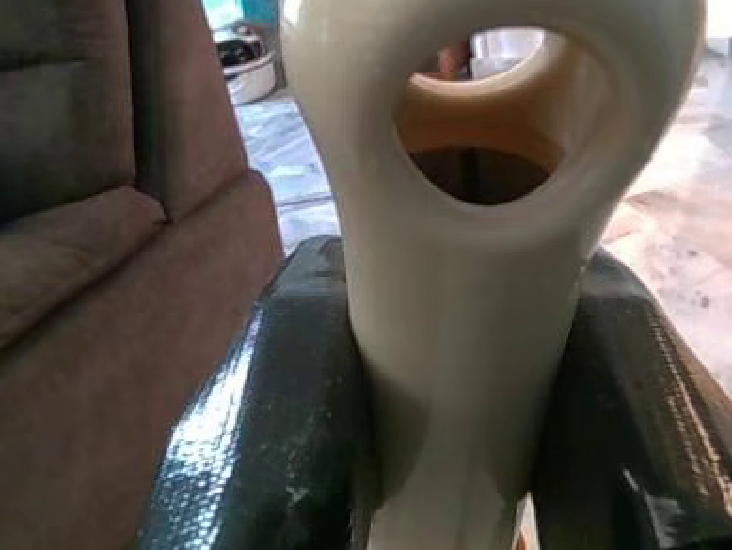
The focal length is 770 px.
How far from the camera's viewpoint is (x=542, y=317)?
6.5 cm

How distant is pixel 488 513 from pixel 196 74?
3.318ft

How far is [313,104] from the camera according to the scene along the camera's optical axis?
0.06 metres

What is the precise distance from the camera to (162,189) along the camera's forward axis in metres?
1.00

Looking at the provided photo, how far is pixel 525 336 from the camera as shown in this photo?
0.215 feet

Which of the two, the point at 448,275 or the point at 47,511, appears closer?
the point at 448,275

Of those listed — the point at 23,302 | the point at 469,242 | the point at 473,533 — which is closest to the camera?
the point at 469,242

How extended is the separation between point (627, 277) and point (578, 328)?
21mm

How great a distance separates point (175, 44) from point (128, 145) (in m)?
0.15

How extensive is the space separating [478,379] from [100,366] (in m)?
0.92

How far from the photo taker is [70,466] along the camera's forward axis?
3.012 ft

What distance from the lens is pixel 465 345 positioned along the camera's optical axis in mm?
66

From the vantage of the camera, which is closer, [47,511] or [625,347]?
[625,347]

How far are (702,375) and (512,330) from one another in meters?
0.03

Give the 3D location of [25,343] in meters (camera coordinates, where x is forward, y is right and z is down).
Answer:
(0.860, -0.376, 0.075)

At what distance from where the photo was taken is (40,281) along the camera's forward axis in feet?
2.83

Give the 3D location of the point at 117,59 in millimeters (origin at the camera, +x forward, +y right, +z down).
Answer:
(930, -305, -265)

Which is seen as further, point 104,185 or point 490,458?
point 104,185

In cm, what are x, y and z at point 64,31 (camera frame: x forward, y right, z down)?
(88.3, -35.2, -28.5)

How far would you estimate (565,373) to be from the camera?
0.07 meters

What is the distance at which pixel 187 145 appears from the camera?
1.02m

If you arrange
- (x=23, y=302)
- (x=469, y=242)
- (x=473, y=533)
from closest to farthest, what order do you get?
(x=469, y=242) < (x=473, y=533) < (x=23, y=302)

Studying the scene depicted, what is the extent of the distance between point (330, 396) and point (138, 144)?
98.6cm
